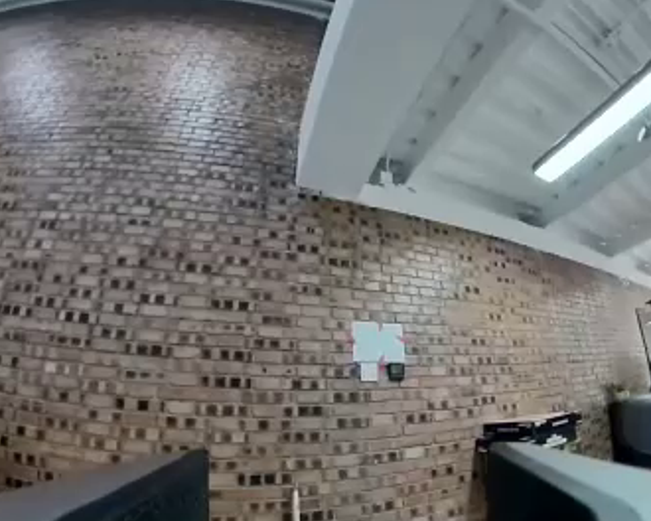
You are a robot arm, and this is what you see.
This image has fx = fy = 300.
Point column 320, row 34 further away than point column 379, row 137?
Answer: yes
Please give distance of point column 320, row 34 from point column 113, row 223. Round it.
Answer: 285cm
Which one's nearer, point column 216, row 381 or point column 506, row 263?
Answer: point column 216, row 381
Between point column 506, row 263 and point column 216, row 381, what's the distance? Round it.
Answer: 207cm
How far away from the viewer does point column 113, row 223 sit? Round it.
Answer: 139cm
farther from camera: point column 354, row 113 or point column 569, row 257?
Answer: point column 569, row 257
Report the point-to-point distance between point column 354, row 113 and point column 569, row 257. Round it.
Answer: 247cm
